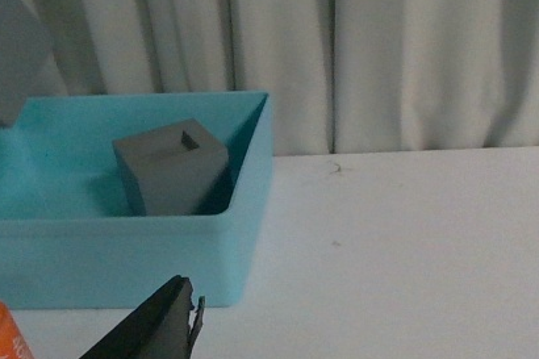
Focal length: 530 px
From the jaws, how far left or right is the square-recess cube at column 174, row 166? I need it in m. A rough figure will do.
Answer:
Left 0.16 m.
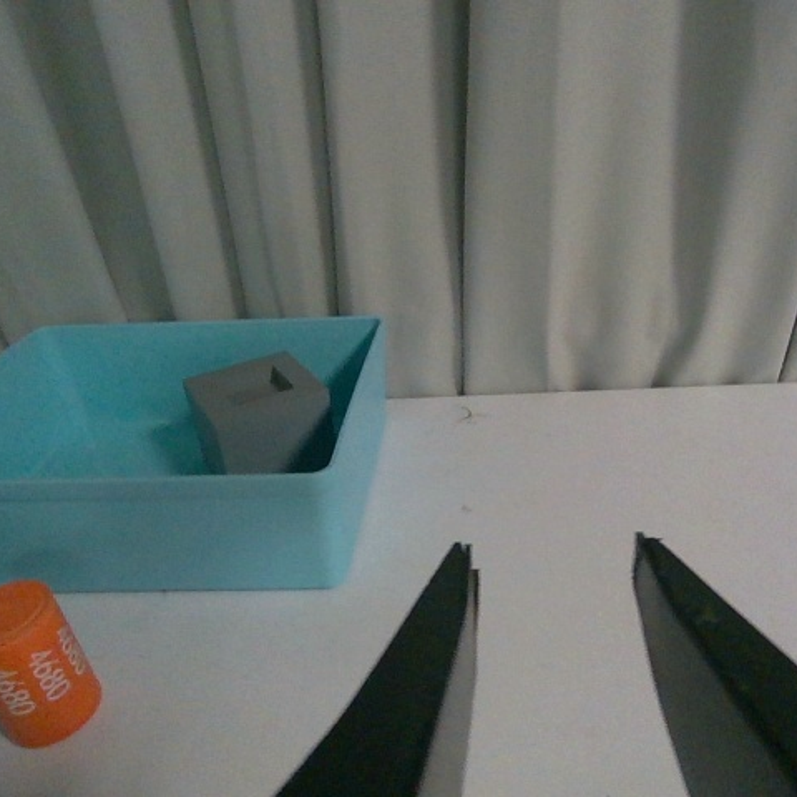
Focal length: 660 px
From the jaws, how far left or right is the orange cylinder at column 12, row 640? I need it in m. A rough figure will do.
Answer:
Left 0.23 m.
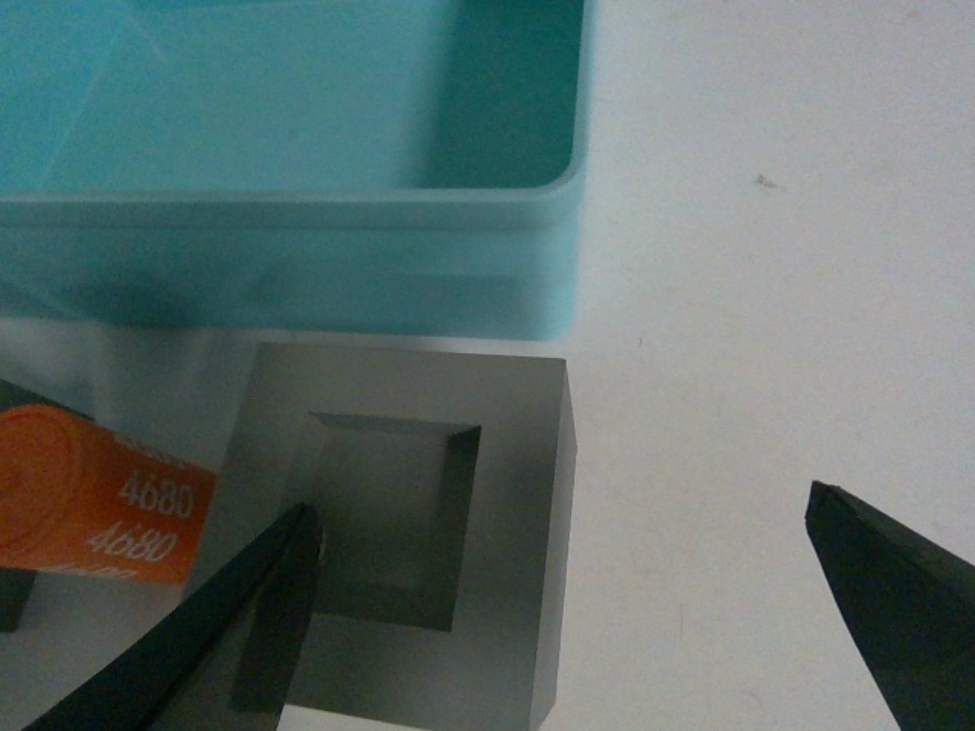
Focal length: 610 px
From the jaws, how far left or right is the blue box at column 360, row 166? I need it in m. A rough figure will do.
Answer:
Left 0.07 m.
